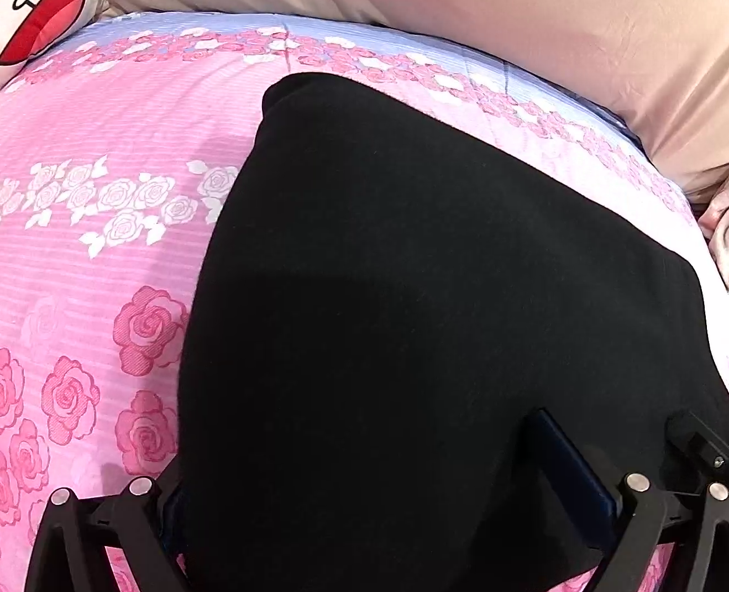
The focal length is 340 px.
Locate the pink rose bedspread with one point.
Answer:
[57, 297]

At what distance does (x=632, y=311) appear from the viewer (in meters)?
0.13

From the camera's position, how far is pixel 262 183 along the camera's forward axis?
0.330 ft

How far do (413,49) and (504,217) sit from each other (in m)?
0.40

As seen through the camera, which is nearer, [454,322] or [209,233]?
[454,322]

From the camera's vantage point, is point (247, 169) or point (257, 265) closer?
point (257, 265)

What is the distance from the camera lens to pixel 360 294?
90 mm

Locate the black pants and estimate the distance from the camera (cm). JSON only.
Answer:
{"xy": [416, 313], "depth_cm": 9.5}

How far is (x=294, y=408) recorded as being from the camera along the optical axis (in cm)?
7.4

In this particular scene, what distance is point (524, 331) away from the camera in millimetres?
109

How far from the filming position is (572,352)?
0.372 ft

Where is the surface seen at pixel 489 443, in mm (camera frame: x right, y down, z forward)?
(38, 45, 91)

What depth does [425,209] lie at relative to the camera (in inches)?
4.19

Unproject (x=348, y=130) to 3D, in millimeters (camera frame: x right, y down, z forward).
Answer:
(-6, -58, 109)

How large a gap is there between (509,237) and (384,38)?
422 millimetres

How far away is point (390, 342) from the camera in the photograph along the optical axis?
8.9cm

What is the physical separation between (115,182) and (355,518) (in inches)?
8.24

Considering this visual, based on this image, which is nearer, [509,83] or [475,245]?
[475,245]

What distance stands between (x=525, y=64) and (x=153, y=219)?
0.54 m
